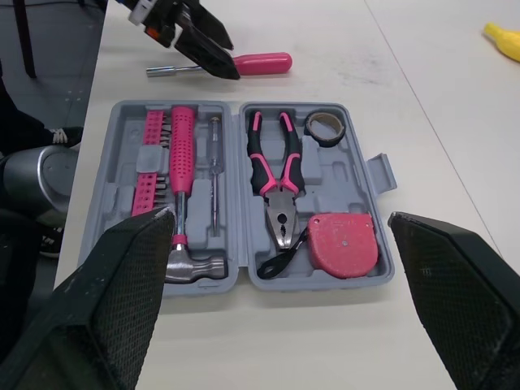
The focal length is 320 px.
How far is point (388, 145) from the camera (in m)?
0.351
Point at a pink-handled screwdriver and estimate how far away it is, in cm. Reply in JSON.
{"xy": [268, 62], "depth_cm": 38.0}
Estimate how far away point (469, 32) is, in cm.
49.5
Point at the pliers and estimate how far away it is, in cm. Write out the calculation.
Location: (279, 195)
Endpoints: (251, 182), (302, 178)
Size in the image = sqrt((302 - 251)**2 + (182 - 178)**2) = 51 px
Actual size ~ 4.8 cm
Depth = focal length * actual size / size in the image = 320 * 4.8 / 51 = 30.1 cm
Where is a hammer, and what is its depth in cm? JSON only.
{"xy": [183, 268], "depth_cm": 24.5}
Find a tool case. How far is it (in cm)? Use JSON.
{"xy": [344, 183], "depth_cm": 30.3}
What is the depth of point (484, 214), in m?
0.319
